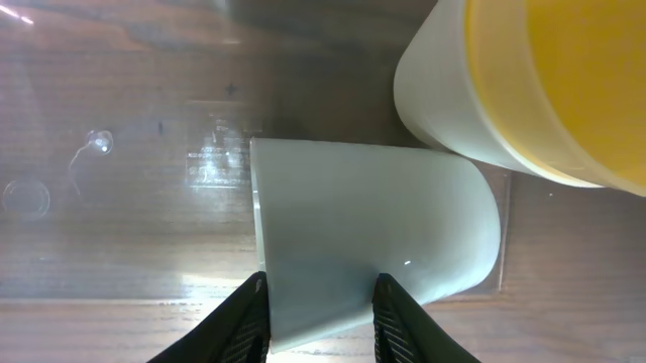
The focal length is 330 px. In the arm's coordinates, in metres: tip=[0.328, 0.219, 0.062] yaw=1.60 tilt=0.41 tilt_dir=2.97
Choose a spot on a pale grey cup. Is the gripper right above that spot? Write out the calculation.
Pale grey cup: at (373, 232)
Where the gripper would land: (319, 300)
Error right in the picture ≈ 0.018 m
Error up in the picture ≈ 0.017 m
Picture right, in the arm's axes = (cos(yaw), sin(yaw)) = (cos(1.60), sin(1.60)) = (-0.029, 1.000)
Picture up, in the arm's axes = (-sin(yaw), cos(yaw)) = (-1.000, -0.029)
Move = error right * picture right + error up * picture up = 0.018 * (-0.029, 1.000) + 0.017 * (-1.000, -0.029) = (-0.018, 0.018) m
Goal = tip + move = (0.328, 0.219) + (-0.018, 0.018) = (0.310, 0.237) m
Length of the move = sqrt((-0.018)^2 + 0.018^2) = 0.025 m
Lined up (within 0.02 m)? 0.025 >= 0.02, so no
